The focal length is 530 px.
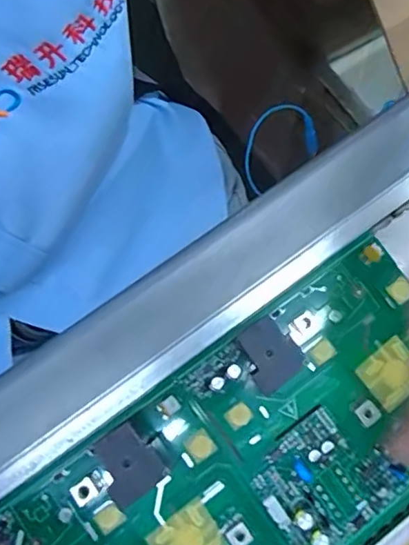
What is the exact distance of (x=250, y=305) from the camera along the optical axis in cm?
27.5

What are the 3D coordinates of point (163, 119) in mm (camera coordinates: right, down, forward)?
(-30, -125, 433)

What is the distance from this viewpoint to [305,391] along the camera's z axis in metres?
0.27

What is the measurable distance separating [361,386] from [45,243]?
0.18 m

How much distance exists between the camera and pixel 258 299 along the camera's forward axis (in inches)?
10.86

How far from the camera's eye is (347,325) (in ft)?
0.90

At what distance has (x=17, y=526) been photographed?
27.1 centimetres

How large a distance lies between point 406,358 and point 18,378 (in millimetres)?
193

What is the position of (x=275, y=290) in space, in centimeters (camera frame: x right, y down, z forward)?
(3.9, 0.9, 27.7)

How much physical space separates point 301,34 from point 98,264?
0.30 meters

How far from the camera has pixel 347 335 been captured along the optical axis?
0.895 feet

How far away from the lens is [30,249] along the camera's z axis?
28.1 centimetres

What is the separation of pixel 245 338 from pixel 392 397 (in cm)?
8.4

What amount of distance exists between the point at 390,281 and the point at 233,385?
10.0 centimetres

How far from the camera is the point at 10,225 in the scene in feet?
0.86

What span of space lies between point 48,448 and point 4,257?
0.09 meters

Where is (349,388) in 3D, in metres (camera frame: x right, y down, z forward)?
(0.076, 0.059, 0.269)

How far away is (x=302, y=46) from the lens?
0.51 metres
